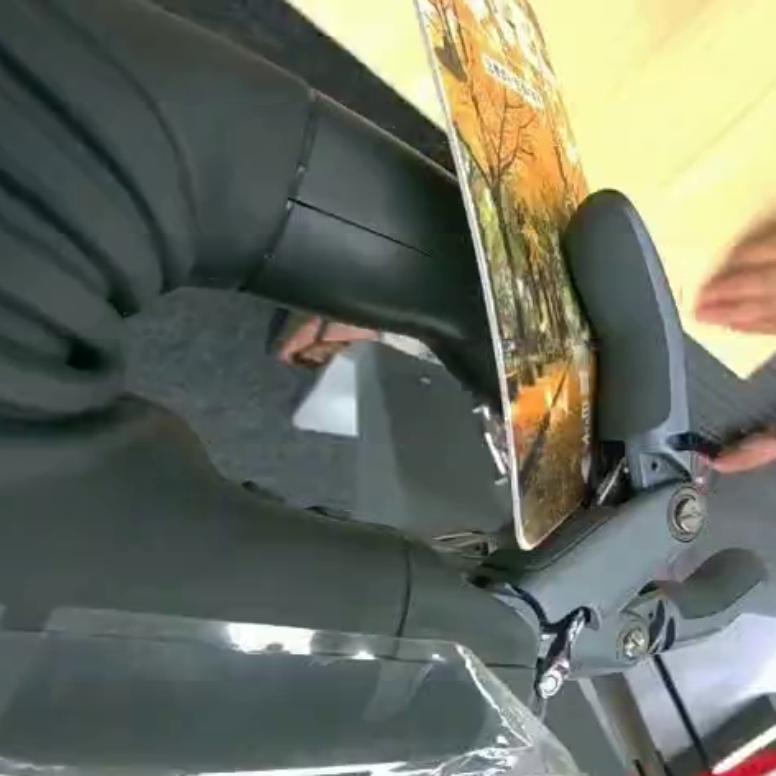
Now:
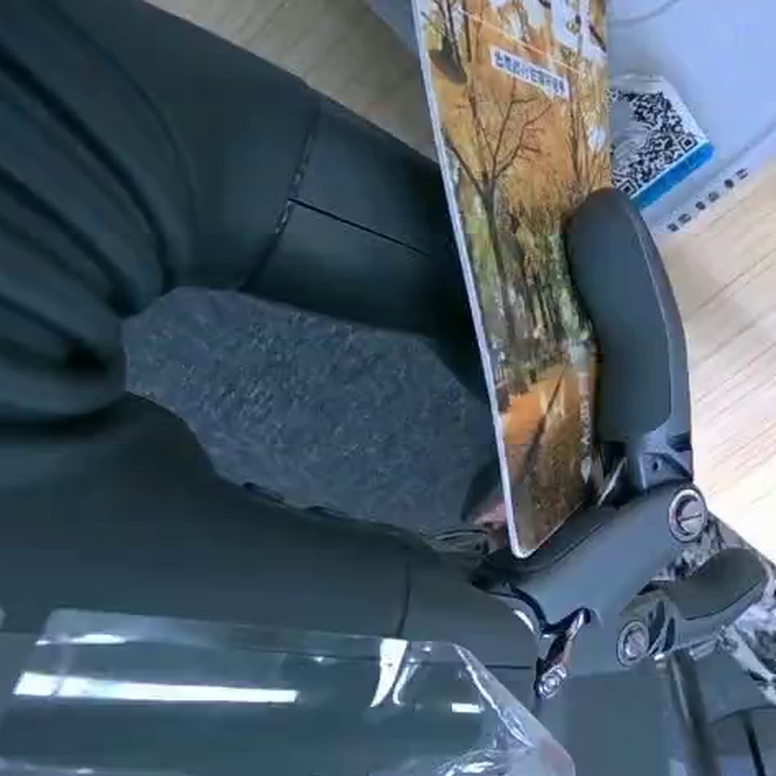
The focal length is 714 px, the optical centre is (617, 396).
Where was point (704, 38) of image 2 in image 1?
out of view
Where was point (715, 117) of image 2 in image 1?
out of view
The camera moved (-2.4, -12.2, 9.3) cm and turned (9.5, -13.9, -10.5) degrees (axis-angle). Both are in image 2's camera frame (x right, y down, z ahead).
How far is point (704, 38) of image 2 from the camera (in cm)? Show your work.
Match in image 1: out of view, so can't triangulate
Depth by eye ≈ 13.1 cm
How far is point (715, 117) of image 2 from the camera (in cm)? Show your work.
Match in image 1: out of view, so can't triangulate
Depth by eye ≈ 14.0 cm
